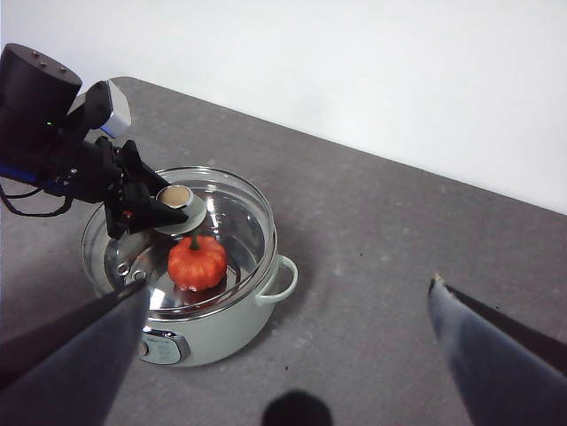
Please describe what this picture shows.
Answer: A black robotic gripper holds a small light-coloured object over an open pot-like appliance that contains a red-orange toy pumpkin, all on a dark grey surface beside a white wall.
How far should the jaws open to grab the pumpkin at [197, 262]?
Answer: About 8.0 cm, judging by the image.
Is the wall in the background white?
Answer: Yes, the wall in the background is white.
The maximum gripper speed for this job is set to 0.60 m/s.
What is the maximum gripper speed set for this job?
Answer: The maximum gripper speed is set to 0.60 m/s.
